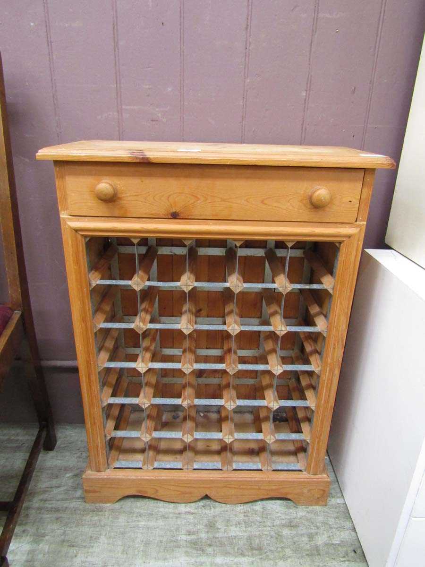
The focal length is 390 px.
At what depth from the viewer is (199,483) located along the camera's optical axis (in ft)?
4.33

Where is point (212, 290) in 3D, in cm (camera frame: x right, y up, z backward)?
(0, -3, -151)

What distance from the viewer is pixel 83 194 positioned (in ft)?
3.22

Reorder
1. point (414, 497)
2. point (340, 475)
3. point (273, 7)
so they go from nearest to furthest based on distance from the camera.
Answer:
point (414, 497)
point (273, 7)
point (340, 475)

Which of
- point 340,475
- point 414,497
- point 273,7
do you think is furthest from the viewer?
point 340,475

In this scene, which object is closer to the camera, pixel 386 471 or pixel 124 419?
pixel 386 471

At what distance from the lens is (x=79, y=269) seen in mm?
1056

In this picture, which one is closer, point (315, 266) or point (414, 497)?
point (414, 497)

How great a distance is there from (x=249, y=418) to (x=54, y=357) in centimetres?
85

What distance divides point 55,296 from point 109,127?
2.18 ft

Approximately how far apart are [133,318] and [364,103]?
114 cm

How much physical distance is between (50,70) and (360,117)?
3.40 feet

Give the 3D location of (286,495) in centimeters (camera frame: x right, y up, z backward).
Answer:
(26, -73, -134)

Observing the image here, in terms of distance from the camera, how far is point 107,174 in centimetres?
96

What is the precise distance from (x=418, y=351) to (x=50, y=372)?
136 cm

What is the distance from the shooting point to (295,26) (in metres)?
1.22

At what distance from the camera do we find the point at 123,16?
1.21 m

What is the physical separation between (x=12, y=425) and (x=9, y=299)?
63 centimetres

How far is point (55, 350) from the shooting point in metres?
1.58

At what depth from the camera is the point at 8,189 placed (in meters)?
1.17

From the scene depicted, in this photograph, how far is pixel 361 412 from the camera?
127 centimetres

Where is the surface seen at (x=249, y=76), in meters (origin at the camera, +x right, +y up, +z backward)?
(0.12, 0.68, -1.27)
